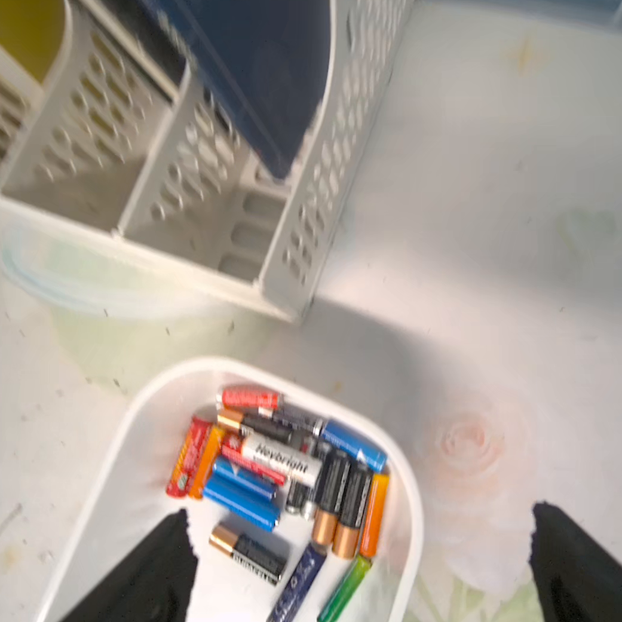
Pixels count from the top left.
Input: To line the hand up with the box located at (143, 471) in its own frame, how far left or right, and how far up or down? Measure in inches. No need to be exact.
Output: 5 in left, 4 in down
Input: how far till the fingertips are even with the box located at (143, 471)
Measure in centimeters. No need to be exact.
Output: 11 cm
